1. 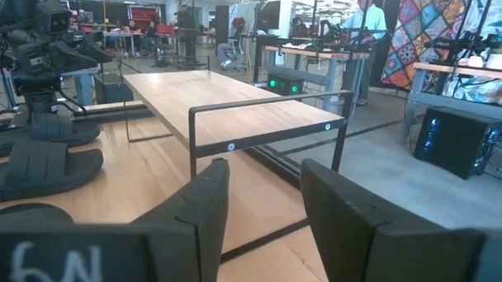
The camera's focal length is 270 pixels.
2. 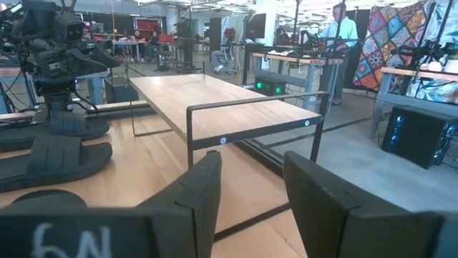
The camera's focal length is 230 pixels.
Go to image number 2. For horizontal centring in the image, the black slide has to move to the right.
